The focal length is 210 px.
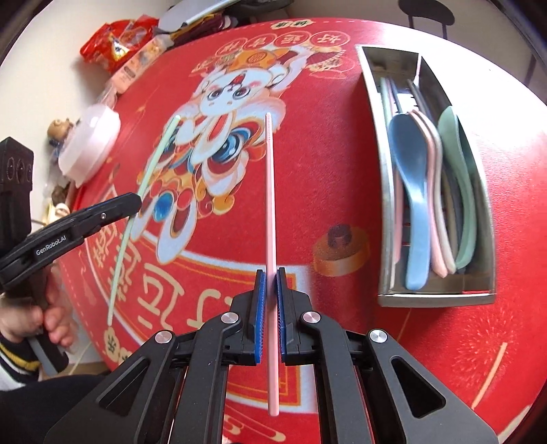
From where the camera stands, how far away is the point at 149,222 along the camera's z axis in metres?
0.243

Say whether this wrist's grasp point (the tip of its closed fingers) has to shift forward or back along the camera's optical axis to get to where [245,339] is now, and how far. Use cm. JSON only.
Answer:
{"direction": "back", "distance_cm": 5.9}

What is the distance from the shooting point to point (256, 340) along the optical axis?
70mm

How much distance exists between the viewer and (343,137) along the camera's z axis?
18.8 centimetres

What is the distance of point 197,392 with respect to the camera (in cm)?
4.1

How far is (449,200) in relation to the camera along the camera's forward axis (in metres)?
0.135

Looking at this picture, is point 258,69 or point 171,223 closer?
point 171,223

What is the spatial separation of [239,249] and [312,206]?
75 mm

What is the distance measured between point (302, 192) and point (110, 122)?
1.546 ft

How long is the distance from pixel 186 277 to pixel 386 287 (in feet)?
0.592

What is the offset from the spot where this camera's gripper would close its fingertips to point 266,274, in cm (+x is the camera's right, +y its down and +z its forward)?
(-0.3, -1.0, -1.1)

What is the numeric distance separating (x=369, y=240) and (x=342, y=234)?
2.3 cm

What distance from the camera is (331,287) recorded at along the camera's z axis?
0.511 feet

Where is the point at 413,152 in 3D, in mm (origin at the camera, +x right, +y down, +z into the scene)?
(121, -62, 139)

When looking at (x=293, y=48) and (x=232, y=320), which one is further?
(x=293, y=48)

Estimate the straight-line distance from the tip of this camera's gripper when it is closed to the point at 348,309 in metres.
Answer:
0.067

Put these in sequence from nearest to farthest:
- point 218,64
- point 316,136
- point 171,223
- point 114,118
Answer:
1. point 316,136
2. point 171,223
3. point 218,64
4. point 114,118

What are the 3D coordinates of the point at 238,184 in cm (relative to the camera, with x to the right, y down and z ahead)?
(-3.2, -4.3, 21.1)

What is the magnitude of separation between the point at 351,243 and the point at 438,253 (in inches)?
2.84

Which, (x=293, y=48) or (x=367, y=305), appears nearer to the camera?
(x=367, y=305)

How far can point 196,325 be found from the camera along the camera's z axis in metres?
0.183

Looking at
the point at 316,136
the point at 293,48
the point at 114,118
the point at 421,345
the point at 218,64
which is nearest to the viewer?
the point at 421,345

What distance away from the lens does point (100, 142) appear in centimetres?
32.1

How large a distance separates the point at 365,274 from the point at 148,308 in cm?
23.3

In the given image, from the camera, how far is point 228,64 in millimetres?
305

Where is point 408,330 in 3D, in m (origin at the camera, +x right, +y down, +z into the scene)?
(0.108, 0.081, 0.124)

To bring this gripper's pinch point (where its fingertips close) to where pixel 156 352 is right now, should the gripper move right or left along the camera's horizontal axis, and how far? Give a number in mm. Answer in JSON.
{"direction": "left", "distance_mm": 39}
